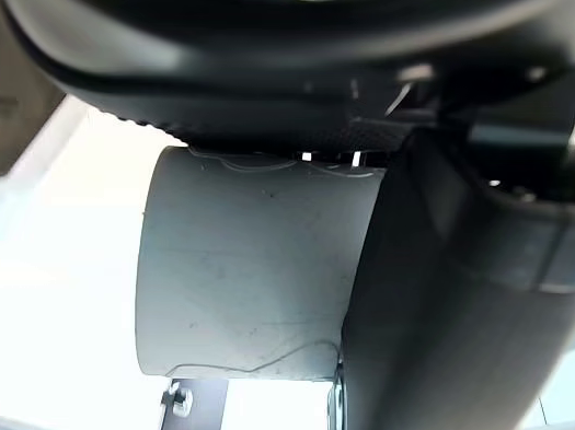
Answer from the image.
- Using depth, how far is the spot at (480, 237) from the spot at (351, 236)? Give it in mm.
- 39 millimetres
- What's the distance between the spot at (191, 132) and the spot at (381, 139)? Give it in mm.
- 42 millimetres
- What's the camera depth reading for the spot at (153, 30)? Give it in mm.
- 47 millimetres
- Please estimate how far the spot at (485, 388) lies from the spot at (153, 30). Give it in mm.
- 71 millimetres
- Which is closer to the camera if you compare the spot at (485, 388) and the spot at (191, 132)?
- the spot at (485, 388)
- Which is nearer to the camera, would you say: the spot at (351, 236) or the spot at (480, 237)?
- the spot at (480, 237)
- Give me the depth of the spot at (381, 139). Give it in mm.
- 68 millimetres
